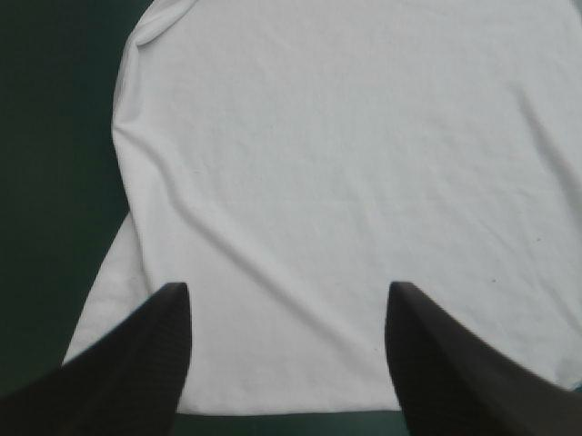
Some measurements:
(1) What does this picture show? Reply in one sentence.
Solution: A piece of white fabric with a few folds lies on a dark green surface, with two dark, blurry gripper fingers at the bottom of the view.
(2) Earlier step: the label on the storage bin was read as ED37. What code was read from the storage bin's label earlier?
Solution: The code read from the label was ED37.
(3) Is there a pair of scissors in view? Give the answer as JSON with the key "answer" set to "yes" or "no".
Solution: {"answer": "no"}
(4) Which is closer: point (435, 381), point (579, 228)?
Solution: Point (435, 381).
